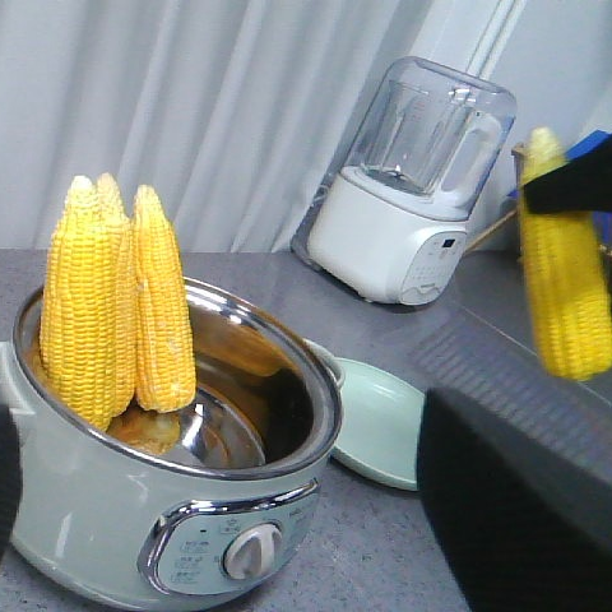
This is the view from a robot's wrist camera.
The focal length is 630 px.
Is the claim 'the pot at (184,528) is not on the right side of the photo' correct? yes
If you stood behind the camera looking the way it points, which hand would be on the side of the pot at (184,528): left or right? left
